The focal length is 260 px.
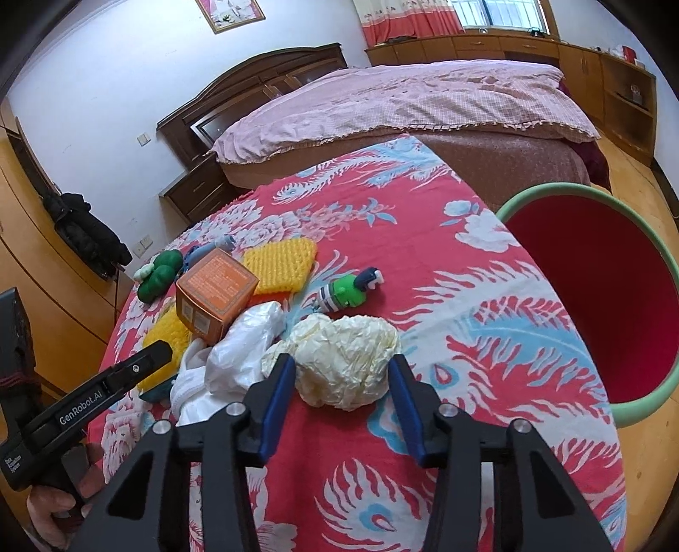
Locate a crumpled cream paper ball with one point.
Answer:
[346,361]

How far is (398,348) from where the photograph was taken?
123 millimetres

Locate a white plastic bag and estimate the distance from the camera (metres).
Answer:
(244, 344), 0.144 metres

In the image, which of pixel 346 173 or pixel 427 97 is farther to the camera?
pixel 427 97

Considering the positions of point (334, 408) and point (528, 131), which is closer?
point (334, 408)

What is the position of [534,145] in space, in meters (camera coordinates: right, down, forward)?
(0.442, -0.340, 0.393)

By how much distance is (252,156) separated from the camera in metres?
1.175

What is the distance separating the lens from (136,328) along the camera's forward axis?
29.1 centimetres

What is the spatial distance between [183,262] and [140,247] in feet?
5.965

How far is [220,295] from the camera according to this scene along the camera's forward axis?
16.0cm

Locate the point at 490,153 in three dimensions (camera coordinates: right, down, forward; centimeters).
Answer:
(35.5, -33.5, 47.5)

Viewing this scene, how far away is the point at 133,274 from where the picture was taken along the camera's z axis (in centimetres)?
156.9

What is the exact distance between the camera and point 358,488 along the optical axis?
103 mm

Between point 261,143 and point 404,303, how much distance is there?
1319 mm

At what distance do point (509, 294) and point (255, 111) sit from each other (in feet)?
7.067

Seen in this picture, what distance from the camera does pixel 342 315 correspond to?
0.568ft

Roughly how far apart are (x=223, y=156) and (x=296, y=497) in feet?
5.814

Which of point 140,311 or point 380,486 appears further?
point 140,311

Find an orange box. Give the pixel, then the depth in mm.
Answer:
(214, 293), 158 mm

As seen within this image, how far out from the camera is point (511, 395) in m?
0.102
